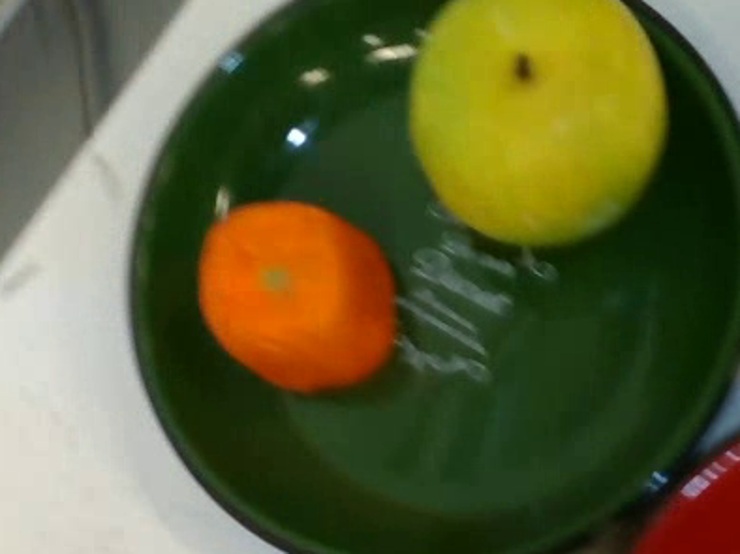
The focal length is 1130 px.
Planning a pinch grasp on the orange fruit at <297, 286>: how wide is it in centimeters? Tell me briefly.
The orange fruit at <297, 286> measures 6.6 cm across.
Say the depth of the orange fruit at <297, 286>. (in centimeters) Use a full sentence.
The picture puts the orange fruit at <297, 286> at a depth of 37.4 cm.
